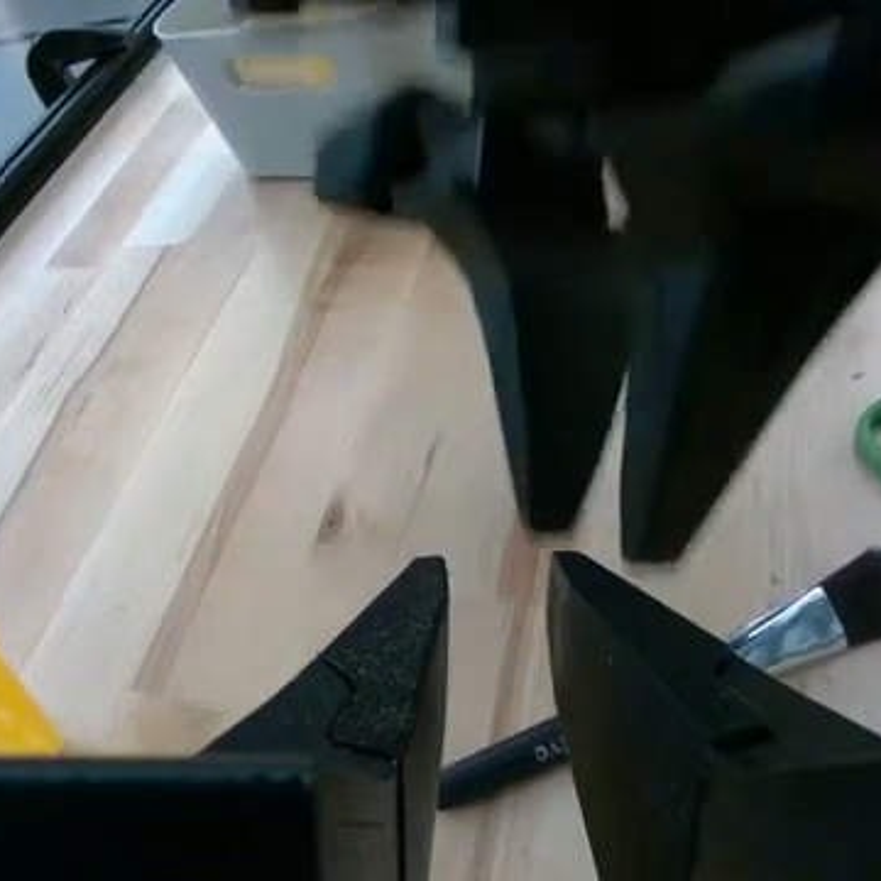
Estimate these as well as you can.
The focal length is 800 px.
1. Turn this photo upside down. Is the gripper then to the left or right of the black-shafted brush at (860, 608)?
right
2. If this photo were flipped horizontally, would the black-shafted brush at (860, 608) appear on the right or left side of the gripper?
left
